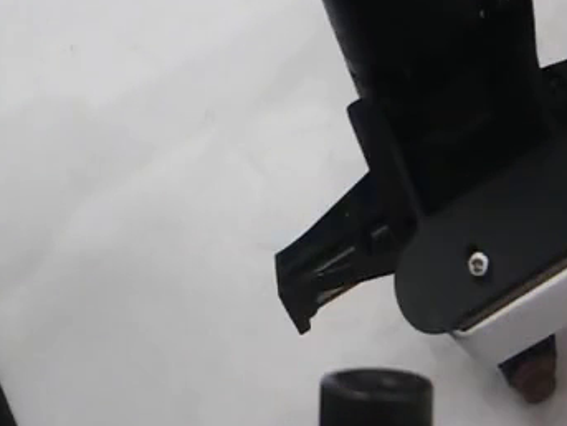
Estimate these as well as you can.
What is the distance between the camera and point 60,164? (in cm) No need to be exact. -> 48 centimetres
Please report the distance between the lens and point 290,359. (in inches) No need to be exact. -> 15 inches
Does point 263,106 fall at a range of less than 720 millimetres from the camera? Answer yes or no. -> yes
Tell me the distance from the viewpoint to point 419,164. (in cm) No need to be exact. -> 23 centimetres
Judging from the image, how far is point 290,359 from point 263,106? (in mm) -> 144 millimetres
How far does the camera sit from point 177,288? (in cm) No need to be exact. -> 41 centimetres
